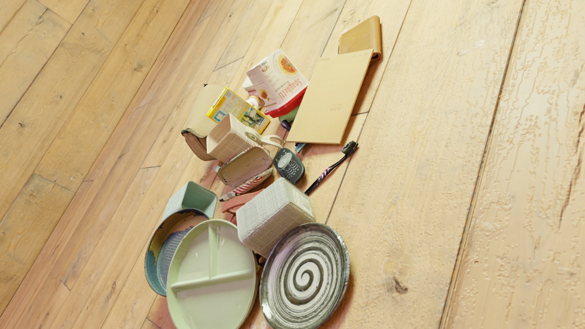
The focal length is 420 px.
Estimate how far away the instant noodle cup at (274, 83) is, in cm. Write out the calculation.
Edges: (259, 62), (294, 109)
True size parallel to the image plane ≈ 13.5 cm
Size in the image = √((294 - 259)² + (109 - 62)²) = 59 px
Depth = focal length × true size / size in the image = 420 × 13.5 / 59 = 96.1 cm
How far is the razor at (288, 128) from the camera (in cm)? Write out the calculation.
Edges: (283, 119), (300, 151)
True size parallel to the image plane ≈ 7.9 cm
Size in the image = √((300 - 283)² + (151 - 119)²) = 36 px
Depth = focal length × true size / size in the image = 420 × 7.9 / 36 = 92.2 cm
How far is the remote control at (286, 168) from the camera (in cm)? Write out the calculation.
Edges: (276, 153), (301, 178)
True size parallel to the image plane ≈ 7.4 cm
Size in the image = √((301 - 276)² + (178 - 153)²) = 35 px
Depth = focal length × true size / size in the image = 420 × 7.4 / 35 = 88.8 cm
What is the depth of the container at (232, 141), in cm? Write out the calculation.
Edges: (206, 152), (250, 127)
True size parallel to the image plane ≈ 12.1 cm
Size in the image = √((250 - 206)² + (152 - 127)²) = 51 px
Depth = focal length × true size / size in the image = 420 × 12.1 / 51 = 99.6 cm
